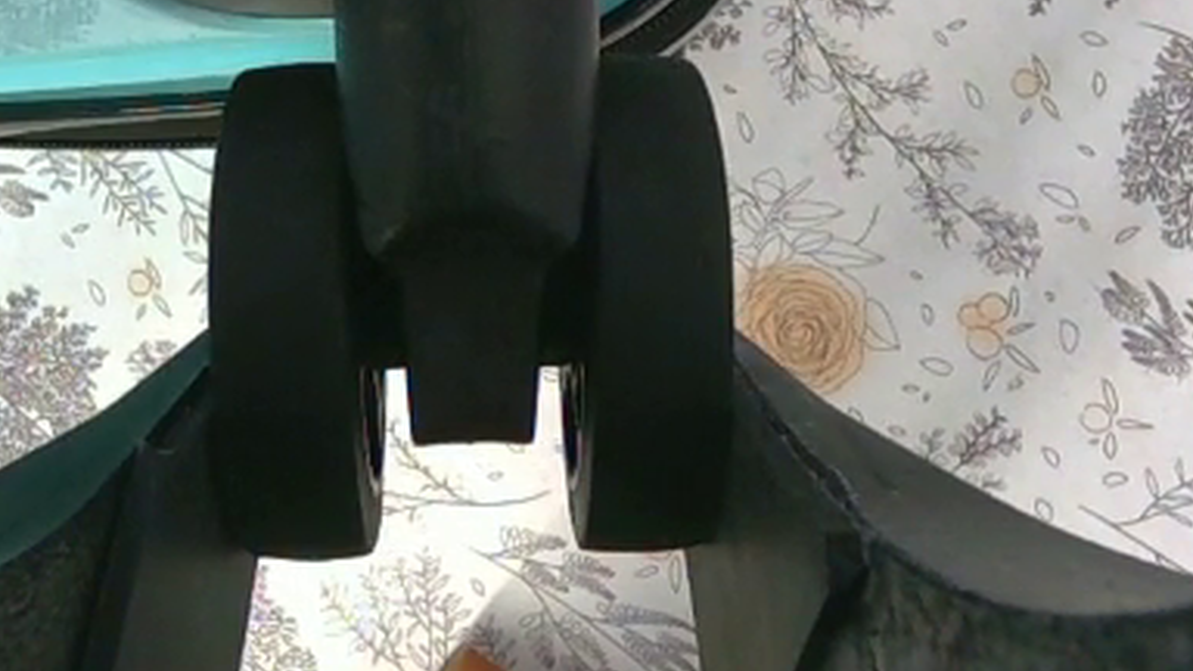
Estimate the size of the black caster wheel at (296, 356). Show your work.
True span ≈ 4.9 cm
Edges: (289, 70), (301, 557)
Apparent span = √((301 − 289)² + (557 − 70)²) = 487 px
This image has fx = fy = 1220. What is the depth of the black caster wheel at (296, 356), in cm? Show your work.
Distance = focal length × true span / apparent span = 1220 × 4.9 / 487 = 12.3 cm
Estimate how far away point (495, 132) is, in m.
0.111
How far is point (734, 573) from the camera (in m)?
0.114
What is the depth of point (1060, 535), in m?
0.078
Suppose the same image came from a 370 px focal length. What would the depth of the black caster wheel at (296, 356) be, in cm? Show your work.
Distance = focal length × true span / apparent span = 370 × 4.9 / 487 = 3.7 cm
